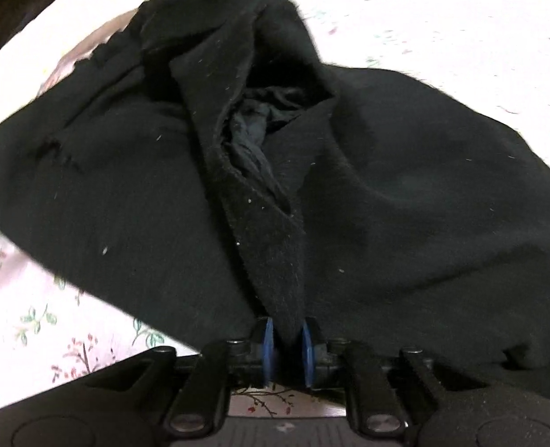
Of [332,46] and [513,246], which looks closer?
[513,246]

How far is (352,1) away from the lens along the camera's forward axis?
28.3 centimetres

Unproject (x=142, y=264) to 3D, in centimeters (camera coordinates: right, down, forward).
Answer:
(-6.9, 2.0, 16.0)

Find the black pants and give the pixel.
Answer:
(415, 183)

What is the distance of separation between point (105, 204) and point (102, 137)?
0.045 meters

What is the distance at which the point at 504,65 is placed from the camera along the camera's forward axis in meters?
0.283

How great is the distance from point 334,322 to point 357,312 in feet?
0.040

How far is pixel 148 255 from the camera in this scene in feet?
0.529

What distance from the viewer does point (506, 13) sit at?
335mm

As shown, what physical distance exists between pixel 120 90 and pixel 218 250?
0.434 feet

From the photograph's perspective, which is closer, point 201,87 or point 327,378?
point 327,378

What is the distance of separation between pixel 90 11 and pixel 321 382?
34.9 centimetres

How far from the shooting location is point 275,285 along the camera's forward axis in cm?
14.8

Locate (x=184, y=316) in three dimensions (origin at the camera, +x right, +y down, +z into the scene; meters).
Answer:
(-0.045, 0.045, 0.153)

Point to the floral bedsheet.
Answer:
(15,317)

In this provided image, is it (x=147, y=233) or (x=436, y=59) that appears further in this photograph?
(x=436, y=59)

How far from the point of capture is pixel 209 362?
0.087 m

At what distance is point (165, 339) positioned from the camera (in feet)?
0.492

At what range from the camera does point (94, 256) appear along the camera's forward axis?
161 millimetres
